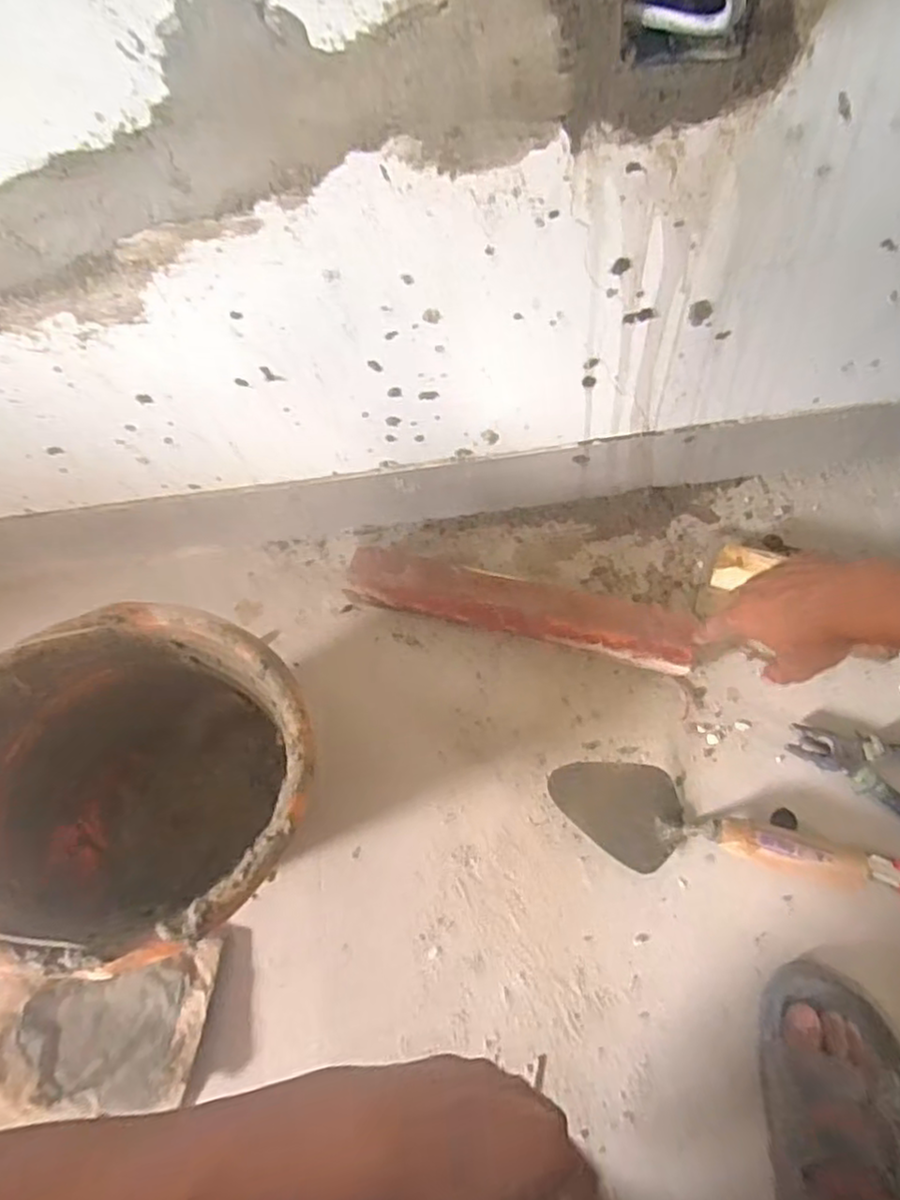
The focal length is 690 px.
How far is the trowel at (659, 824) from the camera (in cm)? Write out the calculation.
Edge pixels: (575, 762), (848, 877)
Actual size ≈ 25.2 cm
Size in pixels = √((848 − 575)² + (877 − 762)²) = 296 px
Depth = focal length × actual size / size in pixels = 690 × 25.2 / 296 = 58.7 cm
